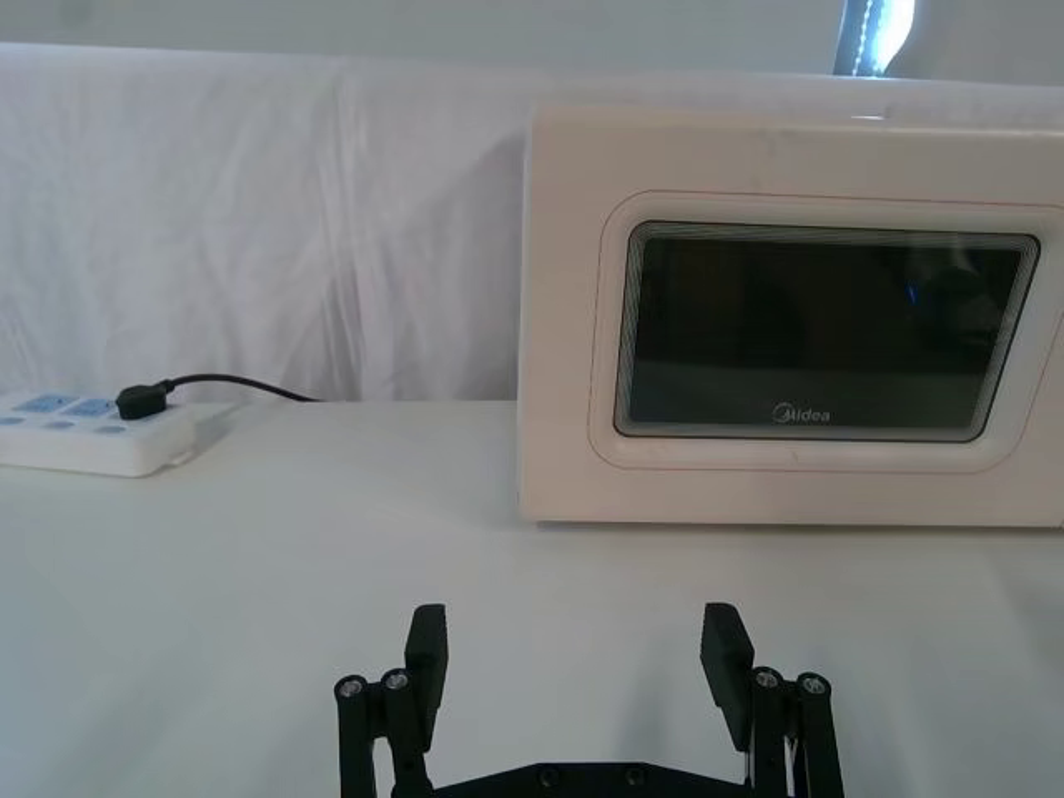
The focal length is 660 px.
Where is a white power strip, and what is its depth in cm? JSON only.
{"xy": [50, 431], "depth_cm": 47.7}
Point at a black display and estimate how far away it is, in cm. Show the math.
Pixel: (762, 331)
Edges: (622, 327), (1009, 341)
Size in the image = sqrt((1009 - 622)^2 + (341 - 327)^2) = 387 px
Real size ≈ 22.8 cm
Depth = focal length * real size / size in the image = 660 * 22.8 / 387 = 38.9 cm
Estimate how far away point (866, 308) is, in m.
0.37
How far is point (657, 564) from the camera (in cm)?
39.0
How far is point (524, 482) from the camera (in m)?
0.40
